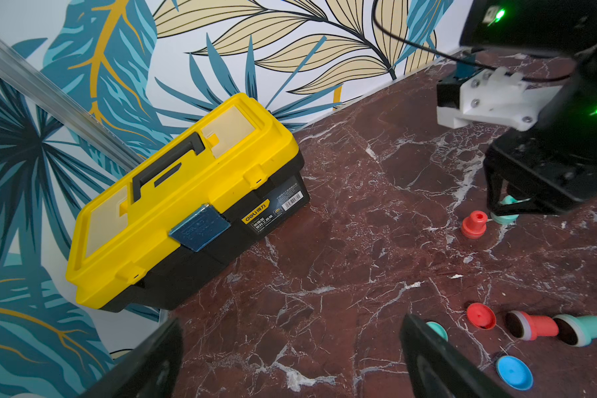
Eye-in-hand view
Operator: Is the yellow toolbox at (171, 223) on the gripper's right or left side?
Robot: Confirmed: left.
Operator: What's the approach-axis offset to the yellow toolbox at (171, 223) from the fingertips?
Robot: Approximately 19.0 centimeters.
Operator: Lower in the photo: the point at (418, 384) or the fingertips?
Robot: In the photo, the point at (418, 384) appears lower than the fingertips.
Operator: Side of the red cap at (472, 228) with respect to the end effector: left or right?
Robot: Pretty sure it's right.
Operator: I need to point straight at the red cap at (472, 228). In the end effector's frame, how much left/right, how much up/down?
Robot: It's 24.1 centimeters right and 8.1 centimeters down.
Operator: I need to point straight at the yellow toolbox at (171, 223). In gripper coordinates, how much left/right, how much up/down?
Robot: You'd move 16.1 centimeters left and 7.5 centimeters down.
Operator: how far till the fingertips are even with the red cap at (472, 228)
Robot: 18.6 centimeters forward.
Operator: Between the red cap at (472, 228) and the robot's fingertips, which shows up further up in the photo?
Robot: In the photo, the red cap at (472, 228) appears further up.
